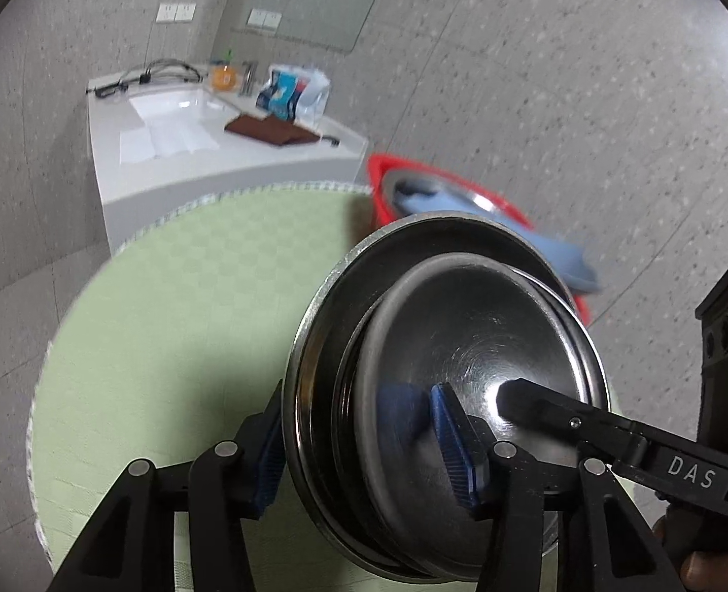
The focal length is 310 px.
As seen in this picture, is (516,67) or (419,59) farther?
(419,59)

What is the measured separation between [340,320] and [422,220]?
0.05m

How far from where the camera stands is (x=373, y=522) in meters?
0.08

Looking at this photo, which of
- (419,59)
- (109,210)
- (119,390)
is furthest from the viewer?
(419,59)

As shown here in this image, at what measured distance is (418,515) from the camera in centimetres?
8.7

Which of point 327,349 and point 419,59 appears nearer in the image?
point 327,349

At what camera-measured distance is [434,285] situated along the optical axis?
12.0 centimetres

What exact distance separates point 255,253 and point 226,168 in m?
0.29

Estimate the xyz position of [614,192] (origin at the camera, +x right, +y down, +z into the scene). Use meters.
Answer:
(0.441, -0.189, 0.404)

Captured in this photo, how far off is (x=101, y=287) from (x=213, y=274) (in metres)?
0.10

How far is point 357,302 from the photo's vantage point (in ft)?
0.39

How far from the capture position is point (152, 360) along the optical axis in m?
0.16

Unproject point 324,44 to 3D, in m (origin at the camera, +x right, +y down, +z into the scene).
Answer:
(-0.101, -0.644, 0.611)

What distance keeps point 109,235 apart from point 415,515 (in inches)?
18.42

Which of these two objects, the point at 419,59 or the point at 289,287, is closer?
the point at 289,287

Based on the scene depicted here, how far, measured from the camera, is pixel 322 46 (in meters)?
0.62

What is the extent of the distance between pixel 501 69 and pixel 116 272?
664 millimetres

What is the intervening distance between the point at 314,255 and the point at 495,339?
0.19 m

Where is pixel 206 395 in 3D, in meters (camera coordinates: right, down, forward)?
(-0.093, 0.058, 0.162)

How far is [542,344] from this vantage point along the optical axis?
0.14 m

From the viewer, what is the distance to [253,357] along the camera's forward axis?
0.19 metres

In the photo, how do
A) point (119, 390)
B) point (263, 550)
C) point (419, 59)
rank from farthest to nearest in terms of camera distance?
point (419, 59)
point (119, 390)
point (263, 550)

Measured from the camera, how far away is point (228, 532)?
0.04 metres
